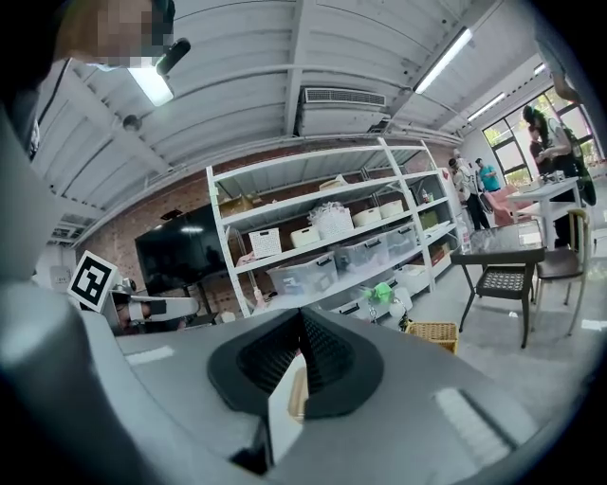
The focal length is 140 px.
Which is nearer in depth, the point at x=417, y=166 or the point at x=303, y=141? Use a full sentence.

Comparing how far the point at x=417, y=166 and the point at x=303, y=141 are from the camera, the nearer is the point at x=303, y=141.

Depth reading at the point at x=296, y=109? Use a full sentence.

From the look of it, the point at x=296, y=109 is 148cm from the camera.

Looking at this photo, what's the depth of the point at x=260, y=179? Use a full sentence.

Along the camera's viewing axis, the point at x=260, y=179 is 144cm out.

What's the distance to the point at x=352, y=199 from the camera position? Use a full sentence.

Relative to the camera, the point at x=352, y=199 sits at a depth of 184cm.

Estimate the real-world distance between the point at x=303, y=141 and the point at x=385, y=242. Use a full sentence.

The distance of the point at x=303, y=141 from the point at x=385, y=242 is about 180cm.

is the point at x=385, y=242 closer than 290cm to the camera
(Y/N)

Y

